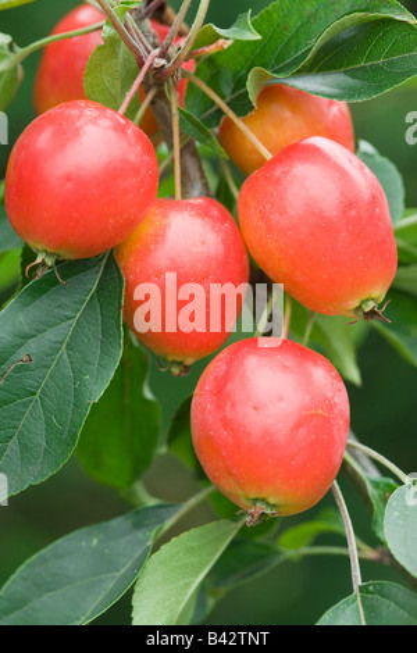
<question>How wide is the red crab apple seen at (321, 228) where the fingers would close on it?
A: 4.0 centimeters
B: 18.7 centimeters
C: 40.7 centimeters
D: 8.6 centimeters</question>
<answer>A</answer>
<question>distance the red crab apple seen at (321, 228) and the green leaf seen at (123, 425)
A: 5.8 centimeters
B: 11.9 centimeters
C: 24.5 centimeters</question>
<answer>B</answer>
